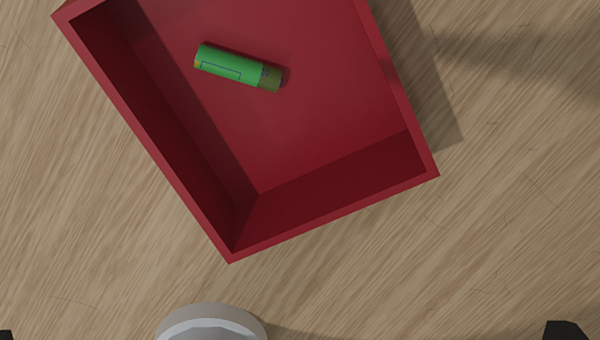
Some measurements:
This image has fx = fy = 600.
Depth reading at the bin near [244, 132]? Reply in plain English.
14.7 inches.
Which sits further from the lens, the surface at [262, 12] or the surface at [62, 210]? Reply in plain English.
The surface at [62, 210], it's more distant.
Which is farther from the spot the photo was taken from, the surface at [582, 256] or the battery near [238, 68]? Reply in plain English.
Farther: the surface at [582, 256]
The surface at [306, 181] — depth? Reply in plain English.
That's 15.1 inches.
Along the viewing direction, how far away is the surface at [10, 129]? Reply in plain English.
That's 14.5 inches.
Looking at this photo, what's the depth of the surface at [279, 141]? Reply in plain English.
14.9 inches, roughly.
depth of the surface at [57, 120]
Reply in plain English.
14.4 inches from the camera.
